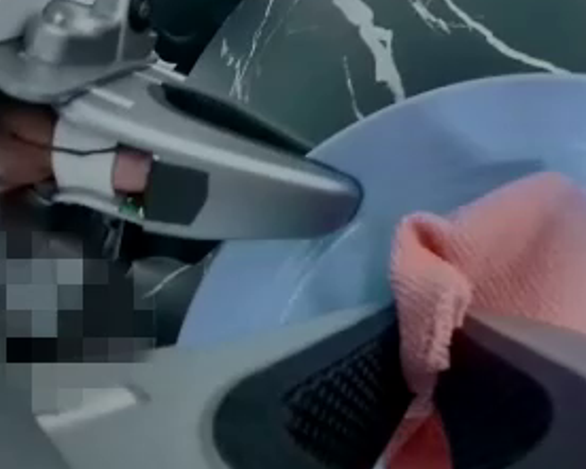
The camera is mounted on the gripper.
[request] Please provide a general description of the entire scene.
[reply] The photo shows a close view of grey gripper jaws above a blue plate. A pink cloth lies partly on the plate and extends over the nearer jaw. The surface beneath is dark with pale veins, and a patch on the left side of the photo is pixelated.
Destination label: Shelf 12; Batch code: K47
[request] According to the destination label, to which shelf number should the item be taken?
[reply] The item should be taken to shelf 12.
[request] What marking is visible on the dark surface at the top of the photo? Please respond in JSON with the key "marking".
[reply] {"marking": "pale, marble-like veins"}
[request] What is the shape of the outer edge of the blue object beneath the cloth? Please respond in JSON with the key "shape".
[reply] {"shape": "rounded"}
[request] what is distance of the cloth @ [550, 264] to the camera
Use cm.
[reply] 8.9 cm
